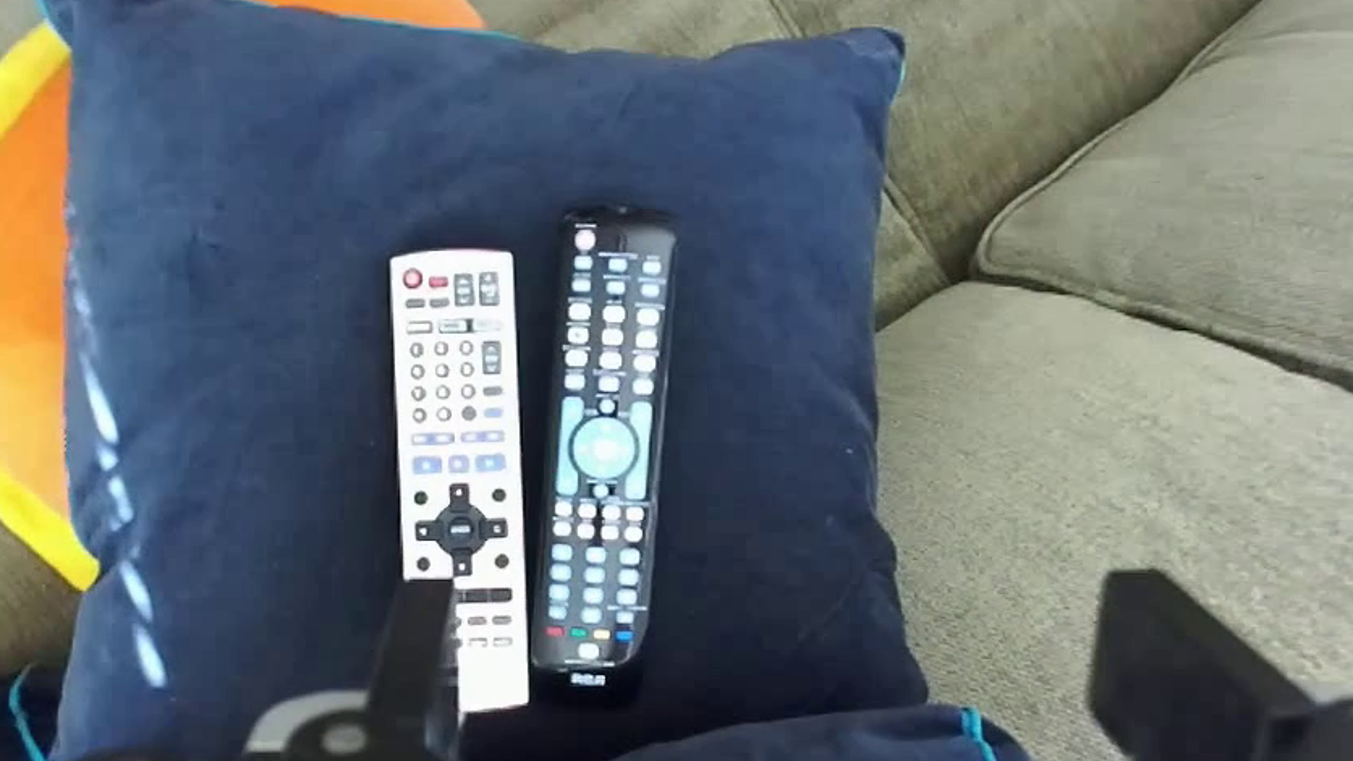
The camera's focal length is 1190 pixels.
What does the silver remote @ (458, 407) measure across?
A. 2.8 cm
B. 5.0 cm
B
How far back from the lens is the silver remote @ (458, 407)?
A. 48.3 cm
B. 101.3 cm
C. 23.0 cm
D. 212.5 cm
A
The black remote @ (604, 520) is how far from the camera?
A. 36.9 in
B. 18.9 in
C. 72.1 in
B
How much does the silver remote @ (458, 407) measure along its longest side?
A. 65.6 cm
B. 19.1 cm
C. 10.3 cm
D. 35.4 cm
B
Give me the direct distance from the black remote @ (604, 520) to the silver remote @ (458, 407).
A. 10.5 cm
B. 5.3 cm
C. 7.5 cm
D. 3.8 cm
C
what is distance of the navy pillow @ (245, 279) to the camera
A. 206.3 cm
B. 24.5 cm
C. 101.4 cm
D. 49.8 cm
D
